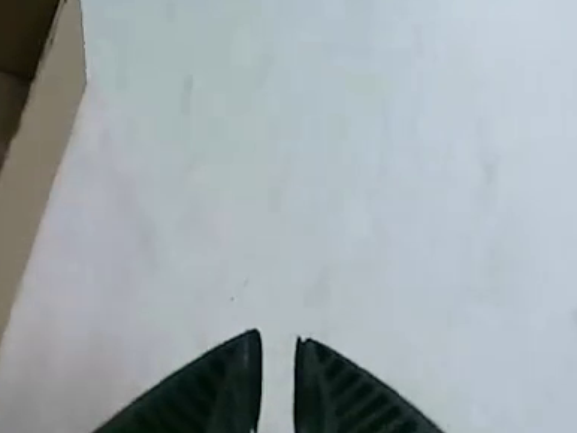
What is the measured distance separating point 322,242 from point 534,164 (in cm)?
9.6

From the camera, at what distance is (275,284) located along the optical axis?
0.215 meters

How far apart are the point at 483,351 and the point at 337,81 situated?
0.121 m

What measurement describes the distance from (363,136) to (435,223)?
44 mm

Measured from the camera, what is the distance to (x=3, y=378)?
7.31 inches

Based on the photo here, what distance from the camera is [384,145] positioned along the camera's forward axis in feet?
0.841

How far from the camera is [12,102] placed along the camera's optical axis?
0.232 m

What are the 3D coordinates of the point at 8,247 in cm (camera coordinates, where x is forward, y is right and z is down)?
(18.2, -7.5, 0.8)

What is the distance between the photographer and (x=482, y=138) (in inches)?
10.51

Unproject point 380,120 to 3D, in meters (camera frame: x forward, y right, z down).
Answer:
(0.264, 0.035, -0.037)

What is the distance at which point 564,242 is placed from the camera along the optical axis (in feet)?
0.800

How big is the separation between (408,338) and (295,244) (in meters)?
0.048

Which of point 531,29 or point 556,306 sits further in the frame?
point 531,29

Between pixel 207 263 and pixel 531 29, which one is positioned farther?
pixel 531 29

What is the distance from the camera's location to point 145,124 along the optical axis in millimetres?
243

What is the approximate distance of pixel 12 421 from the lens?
0.180m

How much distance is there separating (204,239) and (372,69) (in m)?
0.109

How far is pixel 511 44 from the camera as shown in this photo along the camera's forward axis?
11.94 inches

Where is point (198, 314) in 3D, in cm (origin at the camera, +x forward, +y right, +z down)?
(20.5, -2.7, 3.0)

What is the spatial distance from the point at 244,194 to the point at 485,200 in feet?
0.290
